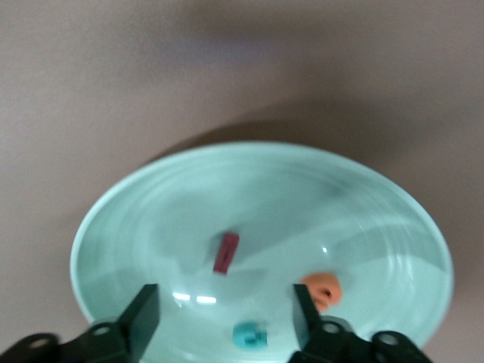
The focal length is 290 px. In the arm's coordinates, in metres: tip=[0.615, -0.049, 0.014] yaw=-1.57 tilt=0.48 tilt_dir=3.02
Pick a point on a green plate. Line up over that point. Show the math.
Green plate: at (151, 220)
Where the gripper would land: (227, 280)
Offset right in the picture: about -0.037 m
Offset up in the picture: about 0.046 m
Picture right, in the arm's axes = (cos(yaw), sin(yaw)) = (cos(-1.57), sin(-1.57)) = (0.001, -1.000)
Picture up, in the arm's axes = (-sin(yaw), cos(yaw)) = (1.000, 0.001)
Move = offset right * picture right + offset up * picture up = -0.037 * (0.001, -1.000) + 0.046 * (1.000, 0.001) = (0.046, 0.037) m
Goal = tip + move = (0.615, -0.049) + (0.046, 0.037) = (0.661, -0.012) m
Distance to move = sqrt(0.046^2 + 0.037^2) = 0.059 m
Lined up before moving (within 0.02 m)? 0.059 >= 0.02, so no
